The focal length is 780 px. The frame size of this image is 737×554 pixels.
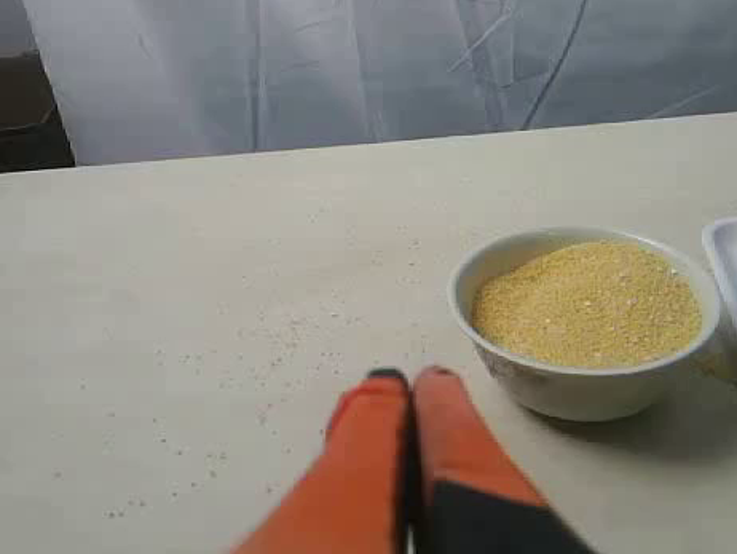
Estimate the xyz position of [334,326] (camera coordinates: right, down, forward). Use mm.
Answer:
(-20, 29, 468)

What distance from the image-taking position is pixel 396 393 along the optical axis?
10.6cm

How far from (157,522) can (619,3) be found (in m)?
0.630

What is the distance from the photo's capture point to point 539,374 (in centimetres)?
34.0

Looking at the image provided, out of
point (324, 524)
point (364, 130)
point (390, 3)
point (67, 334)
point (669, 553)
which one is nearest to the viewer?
point (324, 524)

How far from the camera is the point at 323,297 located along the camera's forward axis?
1.626ft

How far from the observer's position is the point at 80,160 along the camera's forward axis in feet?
2.740

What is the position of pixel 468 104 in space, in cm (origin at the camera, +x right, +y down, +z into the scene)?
(10.4, -18.0, 80.5)

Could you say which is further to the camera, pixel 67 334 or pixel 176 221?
pixel 176 221

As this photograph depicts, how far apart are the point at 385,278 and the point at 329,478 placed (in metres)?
0.419

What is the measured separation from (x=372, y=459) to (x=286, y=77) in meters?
0.737

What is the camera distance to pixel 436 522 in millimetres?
82

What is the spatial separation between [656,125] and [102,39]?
52.6cm

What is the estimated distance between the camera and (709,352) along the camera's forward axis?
16.13 inches

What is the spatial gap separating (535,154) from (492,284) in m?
0.260

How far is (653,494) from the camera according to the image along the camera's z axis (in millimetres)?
340

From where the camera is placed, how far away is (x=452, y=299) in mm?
378

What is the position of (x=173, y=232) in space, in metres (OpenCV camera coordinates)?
(-0.145, -0.034, 0.592)

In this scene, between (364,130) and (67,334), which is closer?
(67,334)

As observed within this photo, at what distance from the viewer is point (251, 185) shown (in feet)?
2.126

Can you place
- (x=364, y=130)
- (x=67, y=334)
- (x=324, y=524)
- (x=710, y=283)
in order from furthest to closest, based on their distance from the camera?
1. (x=364, y=130)
2. (x=67, y=334)
3. (x=710, y=283)
4. (x=324, y=524)

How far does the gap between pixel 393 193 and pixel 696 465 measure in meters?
0.321
